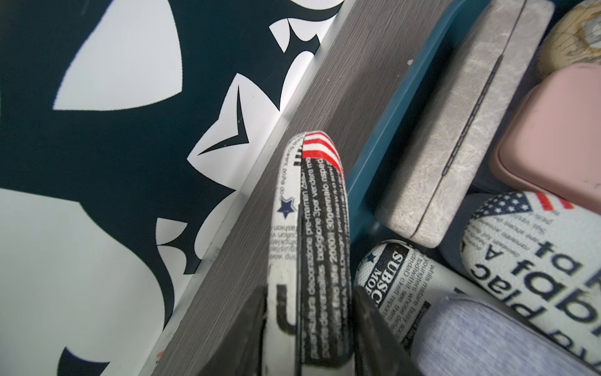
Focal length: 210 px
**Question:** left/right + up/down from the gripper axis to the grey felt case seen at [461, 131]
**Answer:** 9.1cm right; 5.7cm up

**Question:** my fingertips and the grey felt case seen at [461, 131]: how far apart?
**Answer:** roughly 12.3cm

